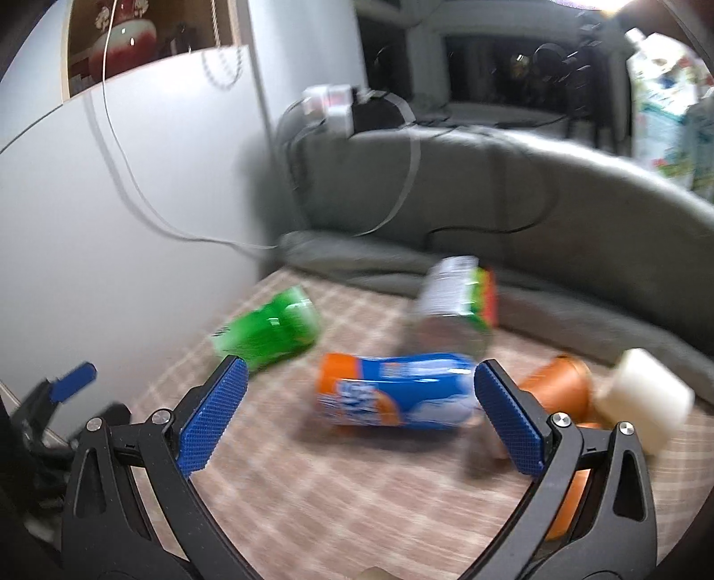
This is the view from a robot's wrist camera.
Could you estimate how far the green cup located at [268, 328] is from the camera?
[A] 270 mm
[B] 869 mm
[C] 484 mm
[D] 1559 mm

A

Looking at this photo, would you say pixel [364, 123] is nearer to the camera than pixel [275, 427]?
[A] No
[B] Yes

A

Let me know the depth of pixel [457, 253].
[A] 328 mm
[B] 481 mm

A

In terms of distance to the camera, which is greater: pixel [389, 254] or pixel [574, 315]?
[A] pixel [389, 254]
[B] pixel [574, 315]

A

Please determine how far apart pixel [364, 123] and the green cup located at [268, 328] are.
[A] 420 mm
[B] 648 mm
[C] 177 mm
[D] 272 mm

D

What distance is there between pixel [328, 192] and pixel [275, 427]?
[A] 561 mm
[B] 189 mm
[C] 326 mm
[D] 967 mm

C

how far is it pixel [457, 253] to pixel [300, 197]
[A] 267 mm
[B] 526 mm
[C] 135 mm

A

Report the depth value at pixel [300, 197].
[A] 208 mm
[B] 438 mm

B

